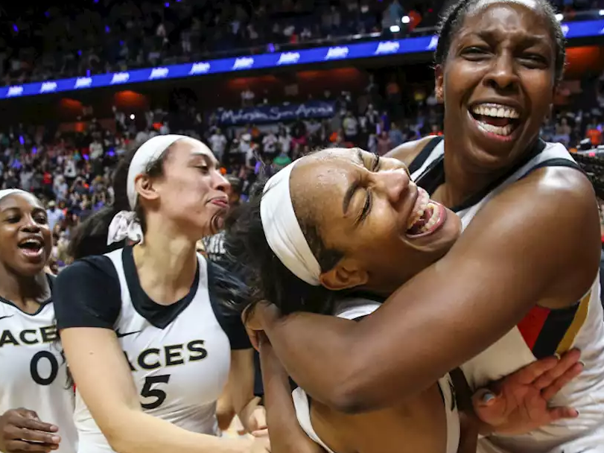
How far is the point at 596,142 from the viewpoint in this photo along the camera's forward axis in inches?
526

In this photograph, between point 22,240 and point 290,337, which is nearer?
point 290,337

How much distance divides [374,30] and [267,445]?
54.3 feet

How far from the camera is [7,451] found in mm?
2319

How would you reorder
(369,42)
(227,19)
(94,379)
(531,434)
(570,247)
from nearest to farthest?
(570,247), (531,434), (94,379), (369,42), (227,19)

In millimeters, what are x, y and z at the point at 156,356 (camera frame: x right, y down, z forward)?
(-434, 389, 2329)

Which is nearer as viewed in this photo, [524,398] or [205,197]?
[524,398]

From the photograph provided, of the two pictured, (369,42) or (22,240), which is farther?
(369,42)

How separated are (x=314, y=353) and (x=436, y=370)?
218 mm

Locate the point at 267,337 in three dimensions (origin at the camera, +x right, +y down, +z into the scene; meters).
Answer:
(-0.07, 0.24, 1.68)

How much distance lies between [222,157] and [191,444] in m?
16.7

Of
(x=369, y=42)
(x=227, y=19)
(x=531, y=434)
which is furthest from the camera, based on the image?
(x=227, y=19)

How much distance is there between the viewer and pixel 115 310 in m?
2.28

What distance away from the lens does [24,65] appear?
23.8 metres

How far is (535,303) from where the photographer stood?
1.43 meters

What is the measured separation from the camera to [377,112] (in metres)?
17.4

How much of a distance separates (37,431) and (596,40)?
1510 centimetres

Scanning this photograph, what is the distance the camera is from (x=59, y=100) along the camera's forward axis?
966 inches

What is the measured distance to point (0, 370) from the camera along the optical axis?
2846 mm

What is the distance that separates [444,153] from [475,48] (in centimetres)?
28

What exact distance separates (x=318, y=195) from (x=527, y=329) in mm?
477

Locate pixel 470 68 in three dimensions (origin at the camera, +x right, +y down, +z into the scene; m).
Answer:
(0.34, -0.32, 1.64)

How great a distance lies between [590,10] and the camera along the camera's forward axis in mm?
15332
